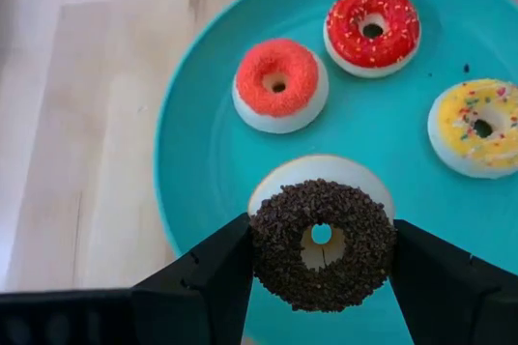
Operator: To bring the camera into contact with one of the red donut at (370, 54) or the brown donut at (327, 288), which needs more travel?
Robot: The red donut
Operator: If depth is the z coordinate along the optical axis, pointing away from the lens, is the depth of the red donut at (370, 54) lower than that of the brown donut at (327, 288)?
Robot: No
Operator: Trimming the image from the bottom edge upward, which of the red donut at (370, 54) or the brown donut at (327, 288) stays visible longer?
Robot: The red donut
